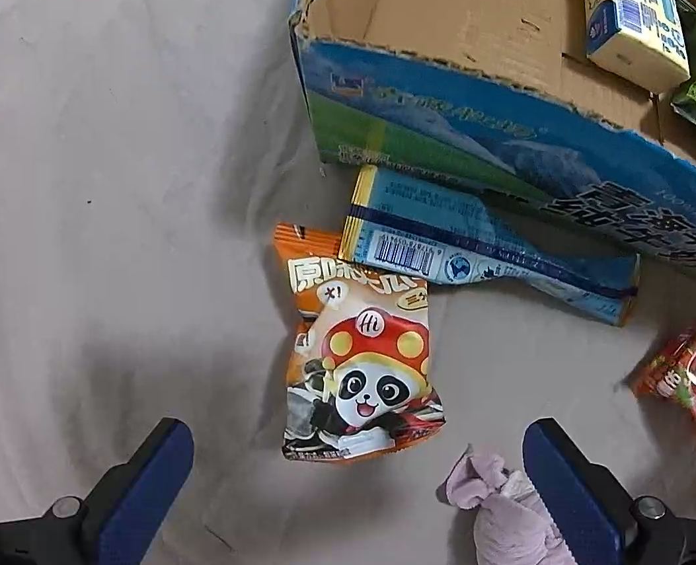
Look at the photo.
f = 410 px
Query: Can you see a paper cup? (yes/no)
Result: no
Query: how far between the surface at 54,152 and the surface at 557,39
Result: 14.9 in
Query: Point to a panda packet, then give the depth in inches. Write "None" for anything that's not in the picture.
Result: 360,376, 7.2 in
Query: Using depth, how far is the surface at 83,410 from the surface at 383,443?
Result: 7.4 in
